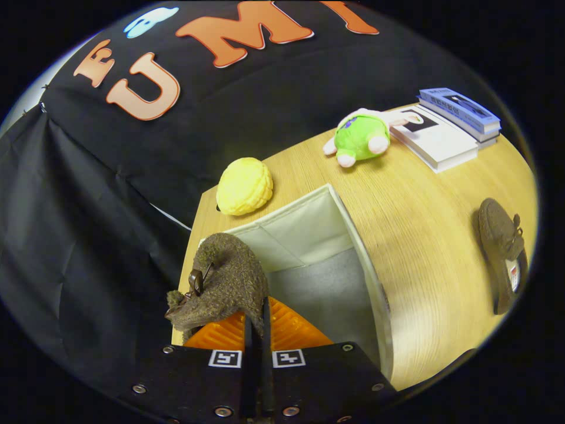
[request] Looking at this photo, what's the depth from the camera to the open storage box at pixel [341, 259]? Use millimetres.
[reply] Estimated at 300 mm.
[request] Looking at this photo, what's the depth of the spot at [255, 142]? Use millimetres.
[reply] Estimated at 655 mm.
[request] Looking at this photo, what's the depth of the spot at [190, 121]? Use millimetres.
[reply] Estimated at 560 mm.
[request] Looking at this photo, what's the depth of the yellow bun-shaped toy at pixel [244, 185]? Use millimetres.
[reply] Estimated at 434 mm.
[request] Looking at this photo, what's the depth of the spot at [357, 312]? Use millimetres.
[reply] Estimated at 236 mm.
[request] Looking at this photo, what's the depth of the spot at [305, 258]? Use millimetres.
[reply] Estimated at 304 mm.
